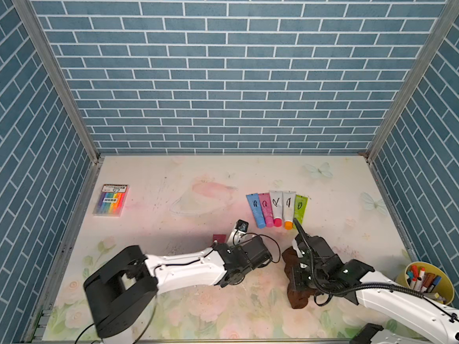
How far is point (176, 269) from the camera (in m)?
0.52
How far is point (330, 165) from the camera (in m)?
1.22
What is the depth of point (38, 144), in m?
0.91
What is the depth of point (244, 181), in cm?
115.1
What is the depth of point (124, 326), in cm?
47.3
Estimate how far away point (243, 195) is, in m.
1.09
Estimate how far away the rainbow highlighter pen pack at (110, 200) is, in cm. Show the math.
Actual size ≈ 12.5 cm
Edges: (106, 216), (114, 184)
Apparent size = √((114 - 106)² + (216 - 184)²) = 33 px
Focal length ≈ 290 px
Distance from the camera = focal length × actual size / apparent size = 290 × 12.5 / 33 = 109.8 cm
